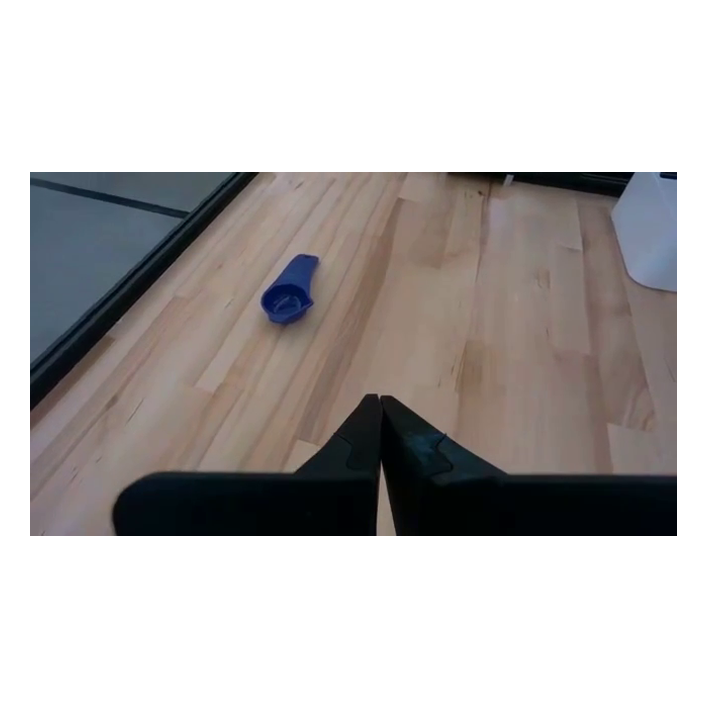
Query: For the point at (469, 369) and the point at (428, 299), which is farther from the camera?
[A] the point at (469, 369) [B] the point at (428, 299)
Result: [B] the point at (428, 299)
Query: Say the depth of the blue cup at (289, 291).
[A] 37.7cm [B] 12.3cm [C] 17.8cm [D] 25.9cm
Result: [A] 37.7cm
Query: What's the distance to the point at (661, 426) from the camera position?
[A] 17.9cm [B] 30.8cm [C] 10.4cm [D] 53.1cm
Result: [B] 30.8cm
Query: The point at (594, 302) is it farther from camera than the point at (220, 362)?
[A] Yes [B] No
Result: [A] Yes
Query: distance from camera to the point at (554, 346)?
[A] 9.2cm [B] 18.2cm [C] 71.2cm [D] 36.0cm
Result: [D] 36.0cm
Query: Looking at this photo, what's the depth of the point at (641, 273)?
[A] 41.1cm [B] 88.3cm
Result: [A] 41.1cm
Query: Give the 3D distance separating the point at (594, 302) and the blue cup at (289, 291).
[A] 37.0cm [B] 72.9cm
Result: [A] 37.0cm
